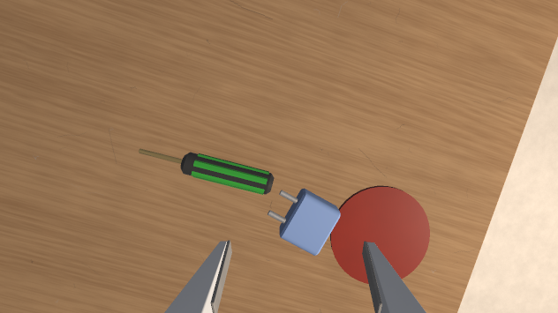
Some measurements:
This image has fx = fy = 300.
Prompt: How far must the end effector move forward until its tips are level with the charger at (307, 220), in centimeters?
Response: Still 6.9 cm.

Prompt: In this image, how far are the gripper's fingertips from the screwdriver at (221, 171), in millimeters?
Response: Looks like 104 mm.

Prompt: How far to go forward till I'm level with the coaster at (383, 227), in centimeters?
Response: 8.5 cm or so.

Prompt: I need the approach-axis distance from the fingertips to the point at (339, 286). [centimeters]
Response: 6.4 cm ahead.

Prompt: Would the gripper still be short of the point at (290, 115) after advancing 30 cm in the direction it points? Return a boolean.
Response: False

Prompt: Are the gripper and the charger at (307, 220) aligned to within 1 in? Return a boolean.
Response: False

